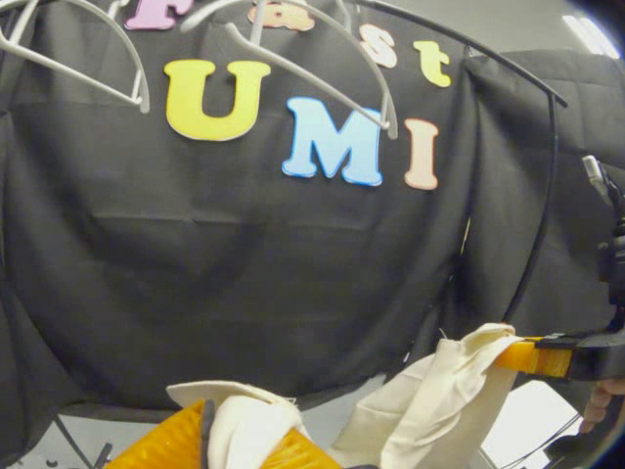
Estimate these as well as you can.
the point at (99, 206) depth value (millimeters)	587
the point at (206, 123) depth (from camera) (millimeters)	654
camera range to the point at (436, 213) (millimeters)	968
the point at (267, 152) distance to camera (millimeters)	747
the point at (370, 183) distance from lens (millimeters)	864
